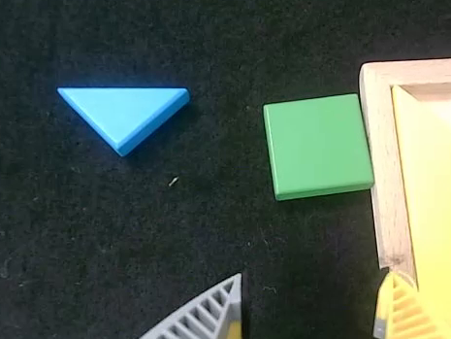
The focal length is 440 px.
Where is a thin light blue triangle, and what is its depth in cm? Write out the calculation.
Location: (125, 112)
Edges: (123, 87), (123, 155)
Apparent span = 155 − 87 = 68 px
Physical span ≈ 2.5 cm
Depth = focal length × physical span ÷ apparent span = 440 × 2.5 ÷ 68 = 16.2 cm
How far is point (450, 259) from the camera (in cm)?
15.0
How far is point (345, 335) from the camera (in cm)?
14.8
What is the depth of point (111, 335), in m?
0.148
